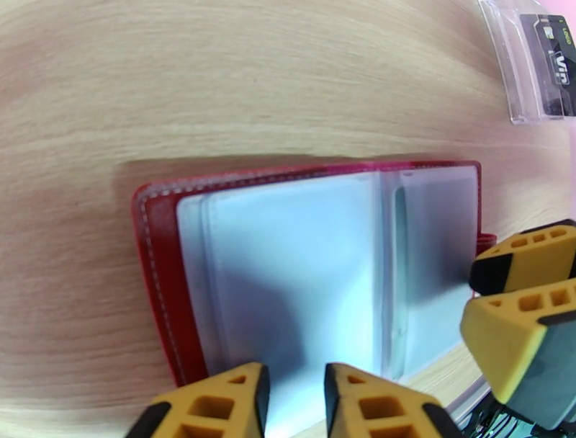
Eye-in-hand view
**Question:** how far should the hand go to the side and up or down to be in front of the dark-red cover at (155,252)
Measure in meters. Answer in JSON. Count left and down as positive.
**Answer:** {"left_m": 0.039, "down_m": -0.044}

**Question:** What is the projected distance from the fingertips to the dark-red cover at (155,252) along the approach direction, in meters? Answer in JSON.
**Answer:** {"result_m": 0.005}

